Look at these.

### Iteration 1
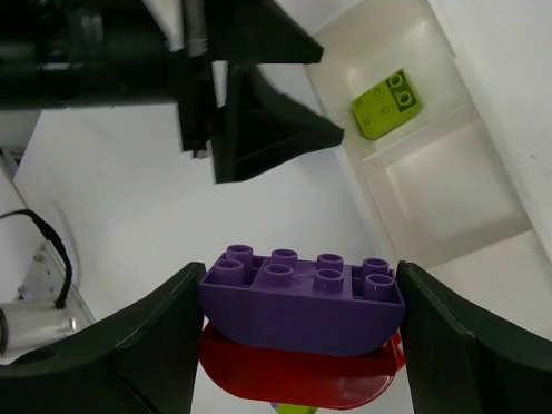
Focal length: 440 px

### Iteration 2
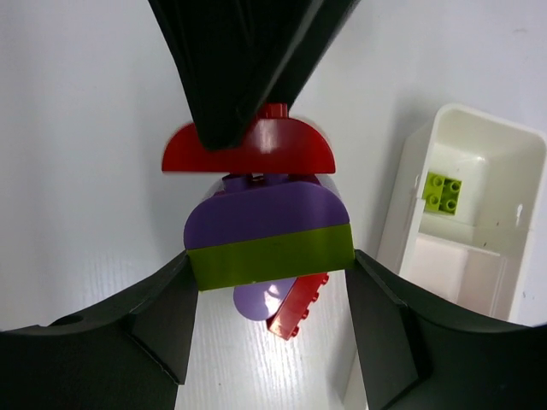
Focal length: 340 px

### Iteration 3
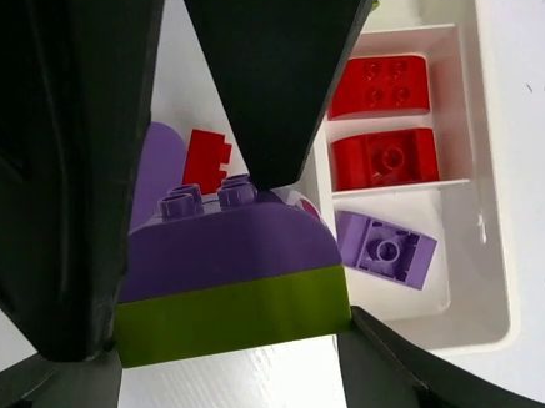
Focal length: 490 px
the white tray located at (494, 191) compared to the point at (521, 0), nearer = the white tray located at (494, 191)
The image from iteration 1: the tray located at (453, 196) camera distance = 12 inches
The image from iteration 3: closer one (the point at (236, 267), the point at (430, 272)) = the point at (236, 267)
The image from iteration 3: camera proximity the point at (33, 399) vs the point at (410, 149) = the point at (33, 399)
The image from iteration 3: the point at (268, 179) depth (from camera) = 5 inches
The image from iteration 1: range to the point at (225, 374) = 5 inches
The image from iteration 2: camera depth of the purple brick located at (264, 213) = 5 inches
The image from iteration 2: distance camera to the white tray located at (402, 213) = 10 inches
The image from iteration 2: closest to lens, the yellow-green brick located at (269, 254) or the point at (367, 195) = the yellow-green brick located at (269, 254)
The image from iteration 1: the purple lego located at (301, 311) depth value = 5 inches
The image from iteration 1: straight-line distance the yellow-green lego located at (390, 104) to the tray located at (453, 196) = 3 inches
